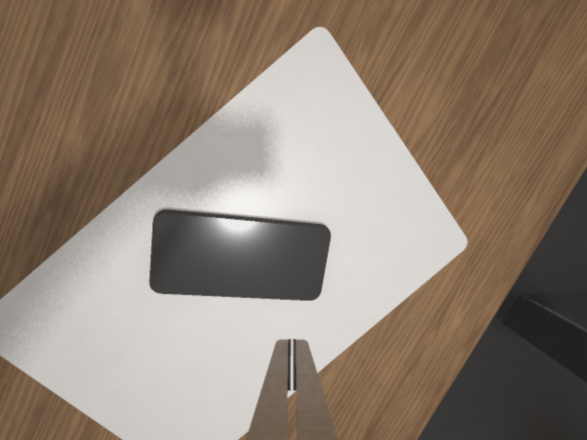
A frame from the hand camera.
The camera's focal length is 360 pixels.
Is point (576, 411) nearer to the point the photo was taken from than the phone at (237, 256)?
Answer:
no
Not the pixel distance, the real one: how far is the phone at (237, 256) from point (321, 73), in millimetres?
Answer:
173 millimetres
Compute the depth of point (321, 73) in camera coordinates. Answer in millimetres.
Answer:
302 millimetres
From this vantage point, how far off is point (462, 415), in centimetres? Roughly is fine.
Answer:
157 centimetres
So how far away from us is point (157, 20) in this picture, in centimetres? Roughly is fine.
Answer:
27 centimetres
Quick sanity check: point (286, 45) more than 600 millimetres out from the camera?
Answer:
no
